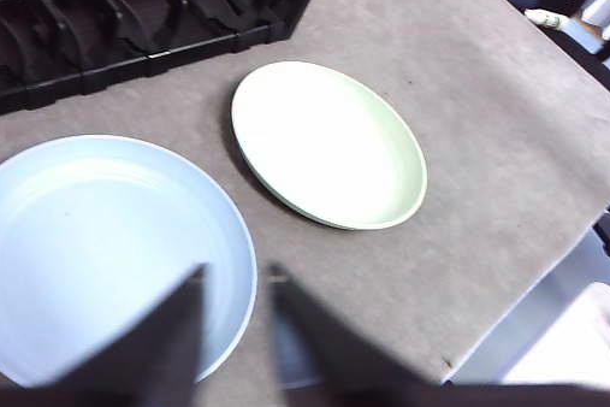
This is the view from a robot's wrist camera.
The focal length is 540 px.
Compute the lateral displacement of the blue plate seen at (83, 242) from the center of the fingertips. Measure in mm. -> Around 109 millimeters to the left.
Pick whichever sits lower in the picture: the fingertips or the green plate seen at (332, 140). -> In the picture, the fingertips appear lower than the green plate seen at (332, 140).
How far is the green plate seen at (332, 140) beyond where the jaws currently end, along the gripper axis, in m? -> 0.406 meters forward.
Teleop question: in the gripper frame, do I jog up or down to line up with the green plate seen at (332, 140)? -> It's down in the gripper's frame.
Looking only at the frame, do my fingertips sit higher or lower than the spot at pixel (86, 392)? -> The fingertips are higher in the frame.
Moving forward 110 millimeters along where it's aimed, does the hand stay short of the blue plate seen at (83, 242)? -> Yes
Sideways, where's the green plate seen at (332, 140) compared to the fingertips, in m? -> 0.095 meters to the right.
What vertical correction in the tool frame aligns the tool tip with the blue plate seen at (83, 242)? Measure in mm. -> You'd move 111 millimeters down.
